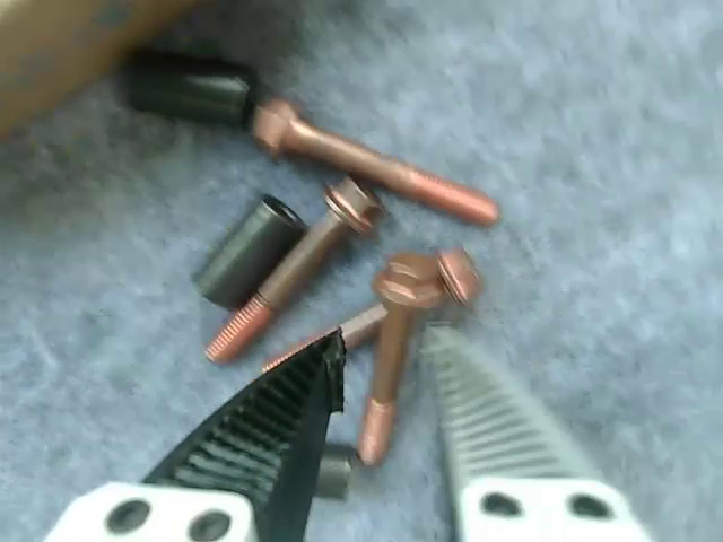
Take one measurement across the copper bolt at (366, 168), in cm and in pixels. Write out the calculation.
Real span ≈ 7.9 cm
Endpoints: (255, 116), (485, 224)
Span in the image = √((485 − 255)² + (224 − 116)²) = 254 px
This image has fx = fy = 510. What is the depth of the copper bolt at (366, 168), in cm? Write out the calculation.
Depth = focal length × real span / span in the image = 510 × 7.9 / 254 = 15.9 cm
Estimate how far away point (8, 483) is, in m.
0.186
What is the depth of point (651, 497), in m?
0.173
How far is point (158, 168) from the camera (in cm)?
17.0
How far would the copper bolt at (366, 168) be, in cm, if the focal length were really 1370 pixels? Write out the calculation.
Depth = focal length × real span / span in the image = 1370 × 7.9 / 254 = 42.6 cm
